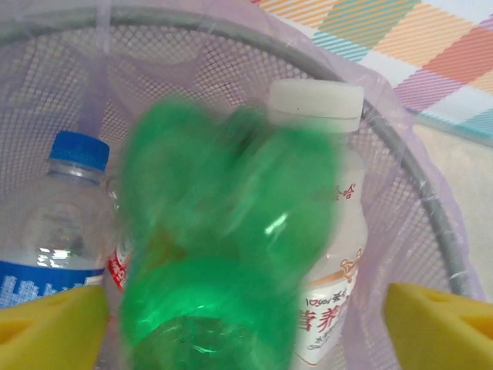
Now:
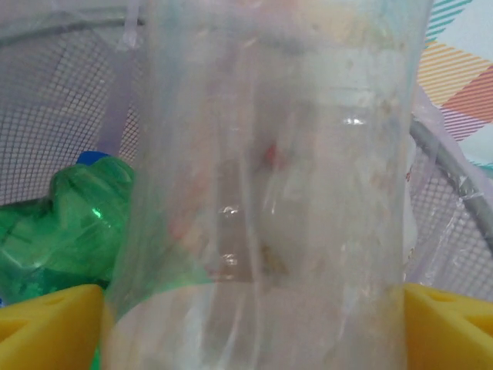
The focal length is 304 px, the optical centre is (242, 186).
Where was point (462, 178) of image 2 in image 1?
[422, 183]
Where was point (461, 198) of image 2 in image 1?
[419, 199]
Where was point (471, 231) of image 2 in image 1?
[424, 225]
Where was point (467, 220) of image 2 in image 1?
[422, 215]
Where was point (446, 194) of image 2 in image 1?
[407, 194]
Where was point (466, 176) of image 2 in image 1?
[426, 181]
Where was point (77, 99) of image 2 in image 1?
[51, 97]
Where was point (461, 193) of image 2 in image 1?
[419, 194]
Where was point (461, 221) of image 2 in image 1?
[416, 216]
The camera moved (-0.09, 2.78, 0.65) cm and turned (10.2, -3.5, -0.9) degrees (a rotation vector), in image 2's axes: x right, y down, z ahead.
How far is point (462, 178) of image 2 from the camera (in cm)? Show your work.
Same point in image 1: (422, 183)
Lens distortion: small
Without the rotation = (422, 183) rotated by (-10.2, 3.5, 0.9) degrees = (451, 242)
Disparity in y = 242 - 178 = 64 px
Pixels from centre = 242 - 186 = 56 px
Depth = (focal length * move down - pixels from centre * move ahead) / disparity = (304 * 2.78 - 56 * 0.65) / 64 = (845.12 - 36.4) / 64 = 808.72 / 64 = 12.6 cm
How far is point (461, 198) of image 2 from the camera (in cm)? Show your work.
Same point in image 1: (419, 199)
Lens distortion: small
Without the rotation = (419, 199) rotated by (-10.2, 3.5, 0.9) degrees = (449, 259)
Disparity in y = 259 - 198 = 61 px
Pixels from centre = 259 - 186 = 73 px
Depth = (focal length * move down - pixels from centre * move ahead) / disparity = (304 * 2.78 - 73 * 0.65) / 61 = (845.12 - 47.45) / 61 = 797.67 / 61 = 13.1 cm
